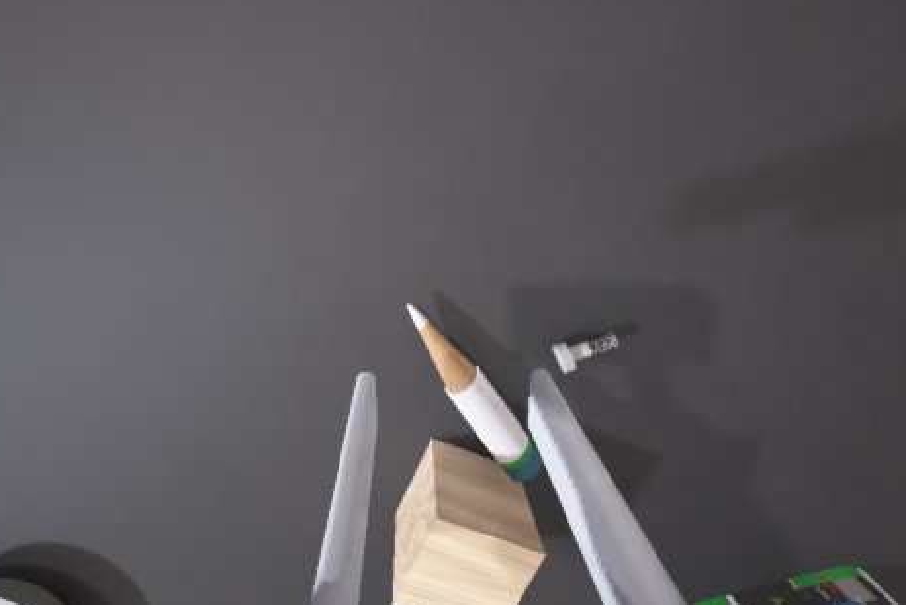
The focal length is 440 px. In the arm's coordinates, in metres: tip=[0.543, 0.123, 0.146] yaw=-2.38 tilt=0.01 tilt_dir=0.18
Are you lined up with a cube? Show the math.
Cube: at (464, 541)
Spot straight below the gripper: (436, 293)
Offset right in the image ~ 0.009 m
Offset up in the image ~ -0.076 m
Image right, in the arm's axes = (cos(yaw), sin(yaw)) = (cos(-2.38), sin(-2.38)) = (-0.724, -0.690)
Image up, in the arm's axes = (-sin(yaw), cos(yaw)) = (0.690, -0.724)
Move = offset right * image right + offset up * image up = 0.009 * (-0.724, -0.690) + (-0.076) * (0.690, -0.724) = (-0.059, 0.049) m
New position = tip + move = (0.543, 0.123) + (-0.059, 0.049) = (0.484, 0.172) m
Distance to move = sqrt((-0.059)**2 + 0.049**2) = 0.077 m
Lined up (within 0.02 m)? 0.077 >= 0.02, so no
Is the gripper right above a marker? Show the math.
Marker: at (482, 406)
Spot straight below the gripper: (436, 293)
Offset right in the image ~ 0.018 m
Offset up in the image ~ -0.041 m
Image right, in the arm's axes = (cos(yaw), sin(yaw)) = (cos(-2.38), sin(-2.38)) = (-0.724, -0.690)
Image up, in the arm's axes = (-sin(yaw), cos(yaw)) = (0.690, -0.724)
Move = offset right * image right + offset up * image up = 0.018 * (-0.724, -0.690) + (-0.041) * (0.690, -0.724) = (-0.041, 0.017) m
New position = tip + move = (0.543, 0.123) + (-0.041, 0.017) = (0.502, 0.140) m
Distance to move = sqrt((-0.041)**2 + 0.017**2) = 0.044 m
Lined up (within 0.02 m)? 0.044 >= 0.02, so no
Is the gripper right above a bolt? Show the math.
Bolt: at (582, 351)
Spot straight below the gripper: (436, 293)
Offset right in the image ~ 0.057 m
Offset up in the image ~ -0.021 m
Image right, in the arm's axes = (cos(yaw), sin(yaw)) = (cos(-2.38), sin(-2.38)) = (-0.724, -0.690)
Image up, in the arm's axes = (-sin(yaw), cos(yaw)) = (0.690, -0.724)
Move = offset right * image right + offset up * image up = 0.057 * (-0.724, -0.690) + (-0.021) * (0.690, -0.724) = (-0.056, -0.024) m
New position = tip + move = (0.543, 0.123) + (-0.056, -0.024) = (0.487, 0.099) m
Distance to move = sqrt((-0.056)**2 + (-0.024)**2) = 0.061 m
Lined up (within 0.02 m)? 0.061 >= 0.02, so no
